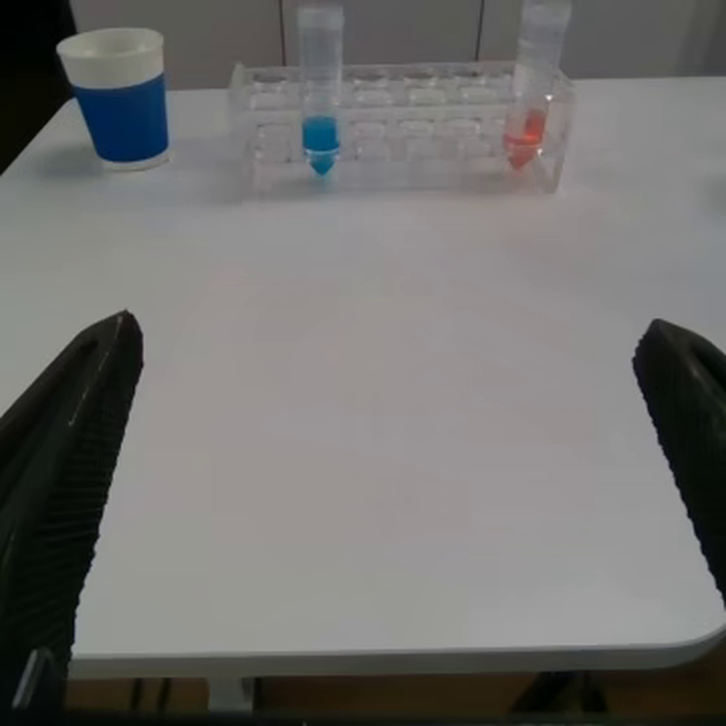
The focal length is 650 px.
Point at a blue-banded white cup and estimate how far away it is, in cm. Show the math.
Location: (111, 59)
Endpoints: (78, 102), (165, 97)
Size in pixels = sqrt((165 - 78)^2 + (102 - 97)^2) = 87 px
Physical size ≈ 6.4 cm
Depth = focal length * physical size / size in pixels = 650 * 6.4 / 87 = 47.8 cm
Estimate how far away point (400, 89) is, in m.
0.47
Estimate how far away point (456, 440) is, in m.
0.30
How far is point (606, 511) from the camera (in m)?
0.27
